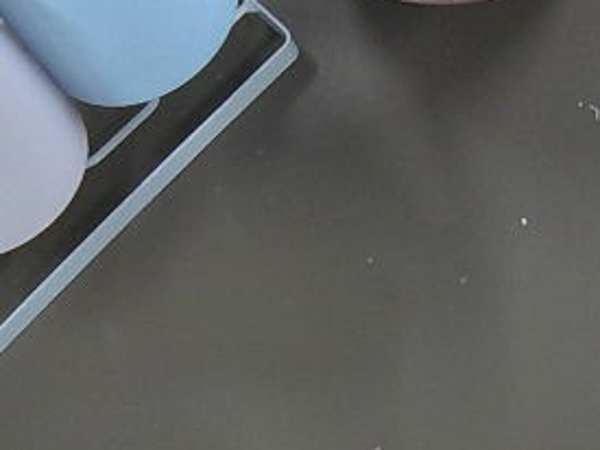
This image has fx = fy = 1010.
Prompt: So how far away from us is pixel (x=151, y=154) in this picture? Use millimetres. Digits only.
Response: 439

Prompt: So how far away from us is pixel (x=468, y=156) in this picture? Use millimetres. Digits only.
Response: 411

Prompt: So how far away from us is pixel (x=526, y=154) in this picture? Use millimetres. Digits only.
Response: 406

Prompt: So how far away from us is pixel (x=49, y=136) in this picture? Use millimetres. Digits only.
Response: 342

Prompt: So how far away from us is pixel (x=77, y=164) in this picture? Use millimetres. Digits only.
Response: 359

